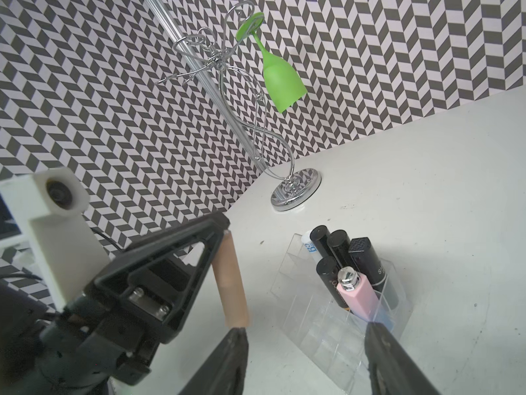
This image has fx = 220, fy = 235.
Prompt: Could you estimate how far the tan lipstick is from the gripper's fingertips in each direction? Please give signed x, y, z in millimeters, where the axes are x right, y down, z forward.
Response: (-51, 5, 81)

